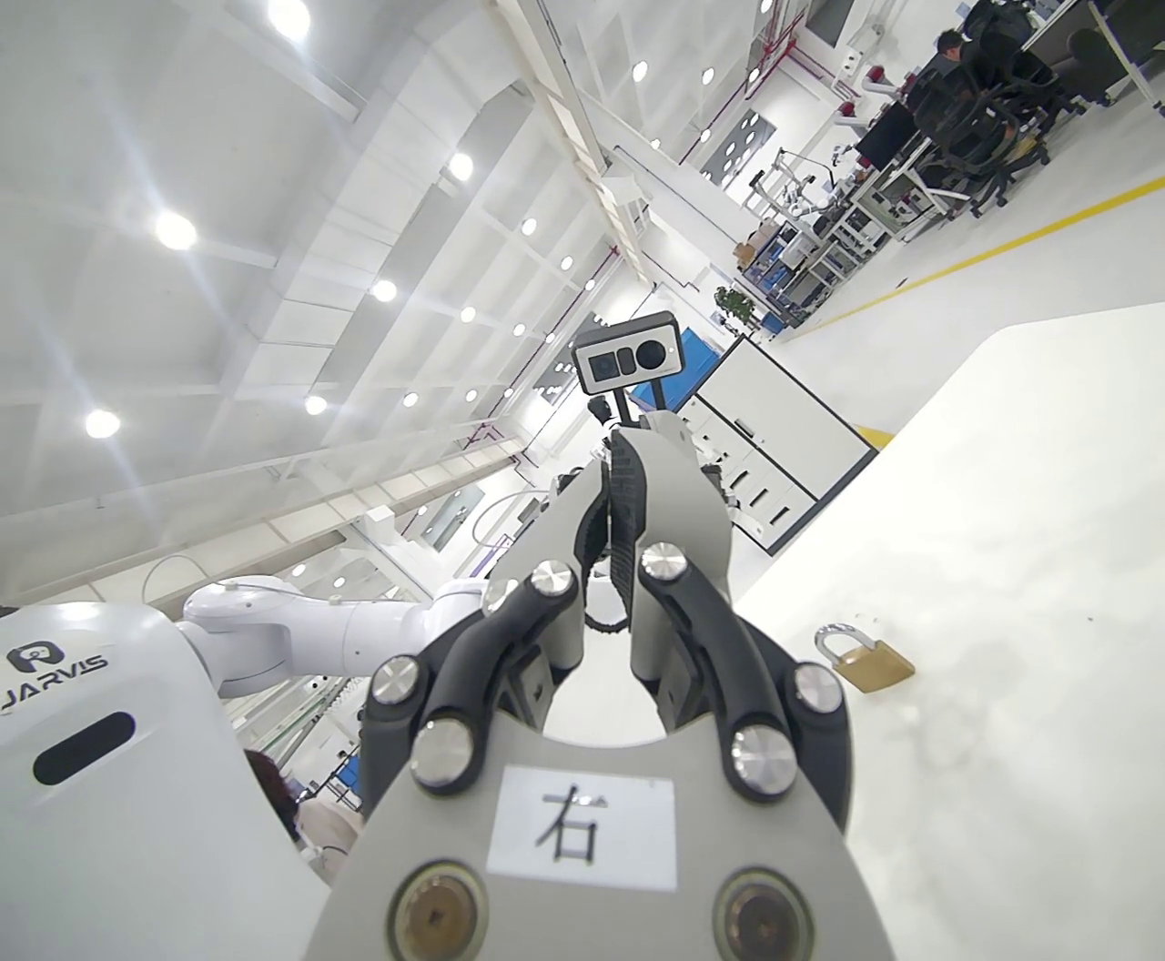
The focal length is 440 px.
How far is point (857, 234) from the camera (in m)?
4.979
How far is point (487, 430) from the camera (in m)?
6.650
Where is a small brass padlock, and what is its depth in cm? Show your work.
Position in the image: (871, 665)
Edges: (821, 628), (895, 684)
Size in pixels = √((895 − 821)² + (684 − 628)²) = 93 px
Real size ≈ 6.6 cm
Depth = focal length × real size / size in pixels = 440 × 6.6 / 93 = 31.2 cm
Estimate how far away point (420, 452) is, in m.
6.033
